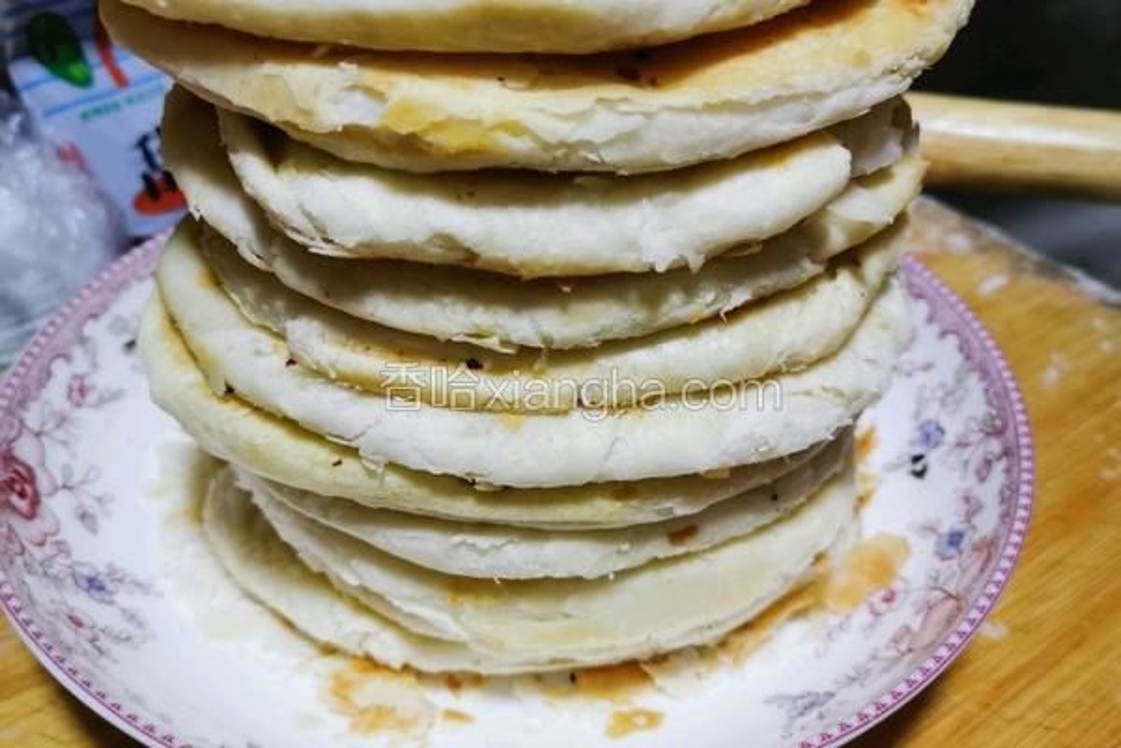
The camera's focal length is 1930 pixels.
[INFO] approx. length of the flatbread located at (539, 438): 121 millimeters
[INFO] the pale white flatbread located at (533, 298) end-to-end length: 123 millimeters
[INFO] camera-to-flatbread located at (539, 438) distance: 346 millimeters
